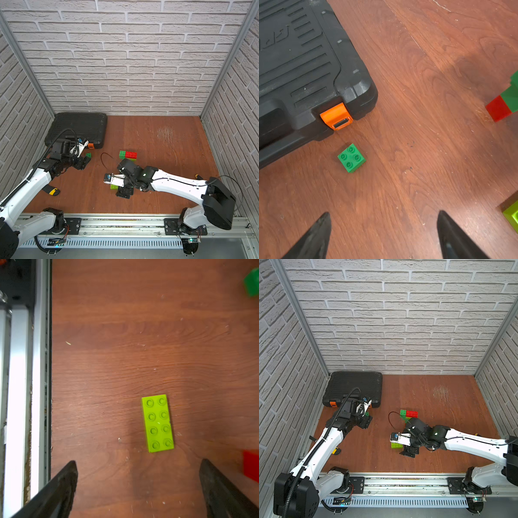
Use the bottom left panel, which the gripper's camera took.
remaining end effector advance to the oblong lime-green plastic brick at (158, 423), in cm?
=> 9.0 cm
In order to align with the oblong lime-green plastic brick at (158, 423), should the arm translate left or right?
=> right
